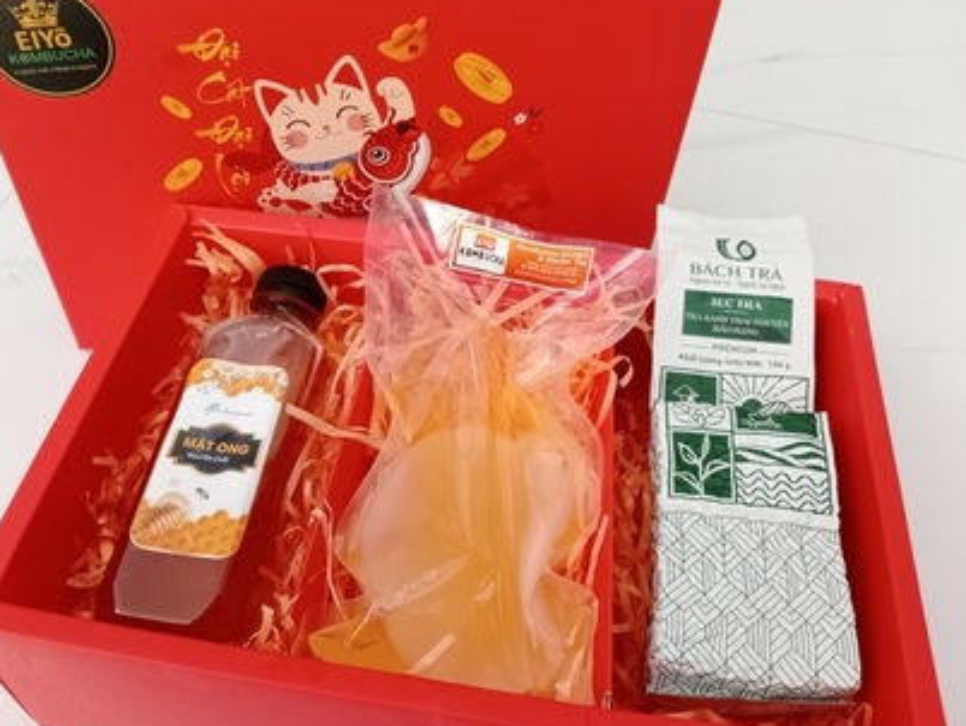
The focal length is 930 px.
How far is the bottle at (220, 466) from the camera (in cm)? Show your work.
Opposite edges: (294, 264), (155, 621)
Actual size ~ 16.4 cm
Apparent size = sqrt((294 - 155)**2 + (621 - 264)**2) = 383 px
Distance from the camera = focal length * actual size / apparent size = 930 * 16.4 / 383 = 39.8 cm
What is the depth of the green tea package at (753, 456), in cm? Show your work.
Opposite edges: (762, 218), (753, 700)
Actual size ~ 19.3 cm
Apparent size = sqrt((762 - 753)**2 + (700 - 218)**2) = 482 px
Distance from the camera = focal length * actual size / apparent size = 930 * 19.3 / 482 = 37.2 cm
